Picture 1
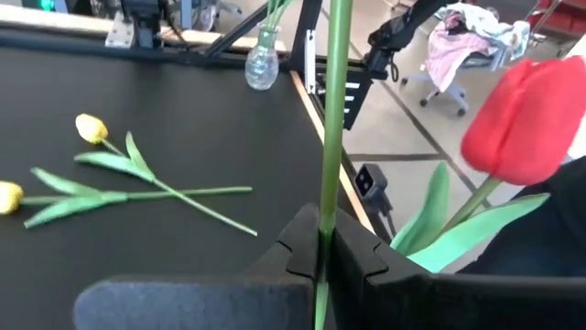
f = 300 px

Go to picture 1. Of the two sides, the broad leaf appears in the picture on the left.
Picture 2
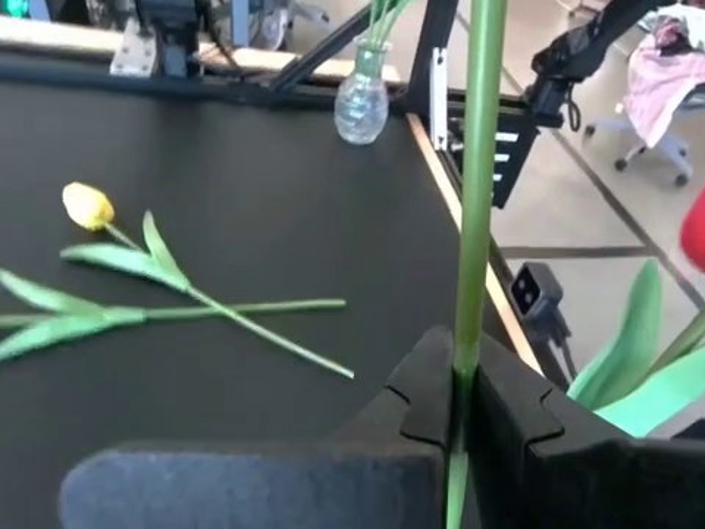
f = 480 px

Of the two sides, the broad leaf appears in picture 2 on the left.
